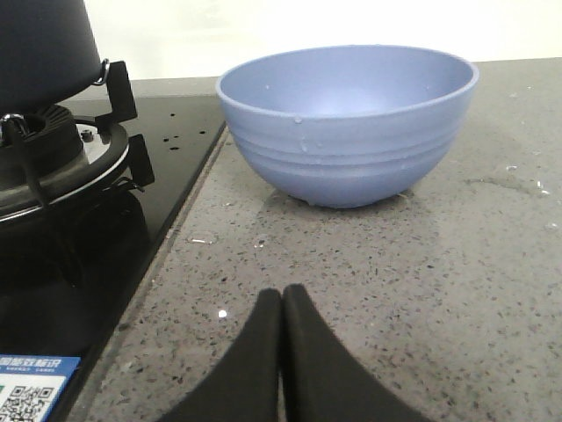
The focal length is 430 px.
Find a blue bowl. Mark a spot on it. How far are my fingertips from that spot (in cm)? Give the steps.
Where the fingertips would meet: at (286, 318), depth ~ 11.7 cm
Blue bowl: at (351, 123), depth ~ 19.0 cm
Forward = object depth - fingertip depth = 19.0 - 11.7 = 7.3 cm
Right of the fingertips ~ 2.9 cm
Down from the fingertips ~ -6.6 cm
Total distance = sqrt(forward**2 + right**2 + down**2) = sqrt(7.3**2 + 2.9**2 + (-6.6)**2) = 10.3 cm
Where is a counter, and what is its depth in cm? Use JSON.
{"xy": [421, 290], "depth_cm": 19.7}
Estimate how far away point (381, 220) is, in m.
0.247
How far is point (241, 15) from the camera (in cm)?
52.7
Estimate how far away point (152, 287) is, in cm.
21.2
